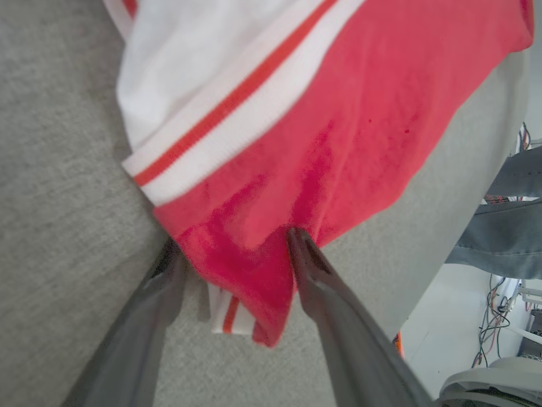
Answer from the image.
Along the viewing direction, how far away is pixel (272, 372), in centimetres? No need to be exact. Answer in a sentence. From where the picture was taken, pixel (272, 372) is about 12 cm away.
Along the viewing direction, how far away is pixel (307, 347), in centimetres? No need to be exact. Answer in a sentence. From where the picture was taken, pixel (307, 347) is about 13 cm away.
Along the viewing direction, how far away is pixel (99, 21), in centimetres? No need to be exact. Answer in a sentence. From where the picture was taken, pixel (99, 21) is about 7 cm away.
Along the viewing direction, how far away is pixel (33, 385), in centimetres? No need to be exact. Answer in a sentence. From where the picture was taken, pixel (33, 385) is about 7 cm away.
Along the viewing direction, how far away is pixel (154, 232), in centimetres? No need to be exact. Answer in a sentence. From where the picture was taken, pixel (154, 232) is about 8 cm away.
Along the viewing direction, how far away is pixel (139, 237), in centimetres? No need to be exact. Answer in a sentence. From where the picture was taken, pixel (139, 237) is about 8 cm away.
